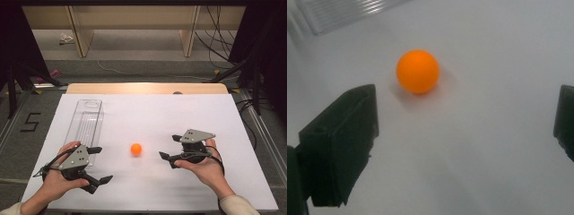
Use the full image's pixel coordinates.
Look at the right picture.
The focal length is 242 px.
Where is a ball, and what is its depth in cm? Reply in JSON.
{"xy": [417, 70], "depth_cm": 21.1}
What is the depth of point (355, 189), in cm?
17.8
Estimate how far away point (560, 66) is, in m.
0.257
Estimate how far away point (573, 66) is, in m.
0.256
